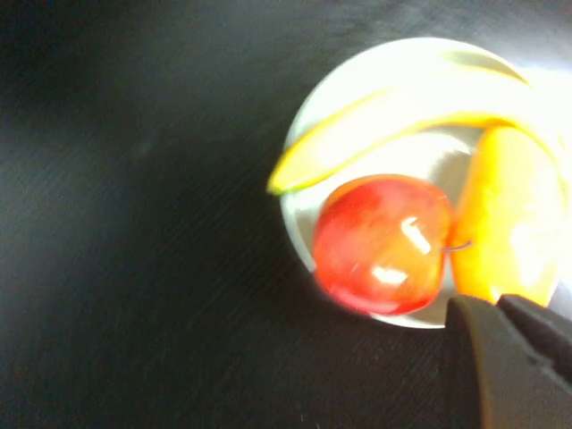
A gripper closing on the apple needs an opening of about 7.0 cm.
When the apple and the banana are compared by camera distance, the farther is the banana.
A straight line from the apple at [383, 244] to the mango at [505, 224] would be 7.5 cm long.
